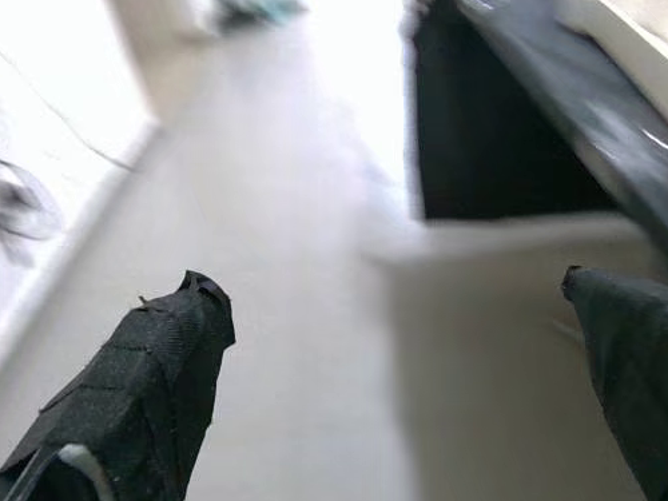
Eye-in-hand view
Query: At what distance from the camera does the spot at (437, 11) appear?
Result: Approx. 85.8 cm.
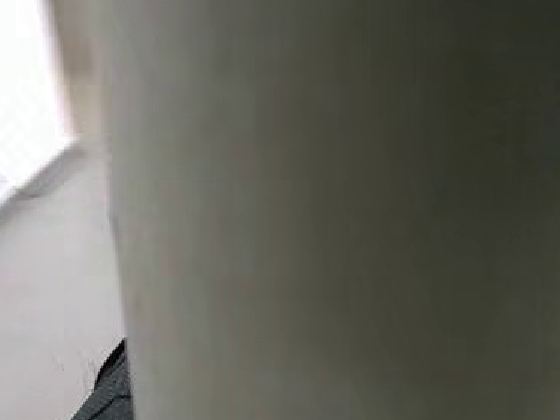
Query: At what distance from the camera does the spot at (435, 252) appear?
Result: Approx. 4.5 cm.
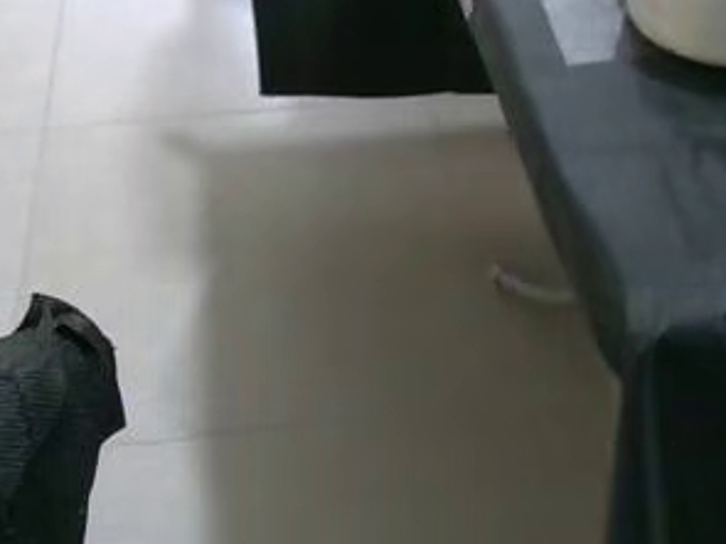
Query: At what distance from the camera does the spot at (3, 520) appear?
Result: Approx. 7.5 cm.
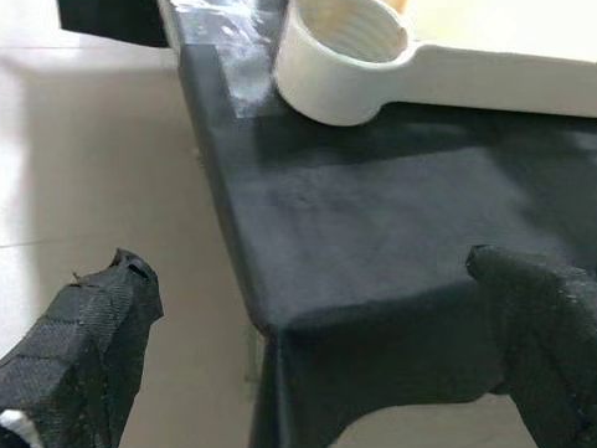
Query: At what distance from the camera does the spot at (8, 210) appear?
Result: Approx. 86.7 cm.
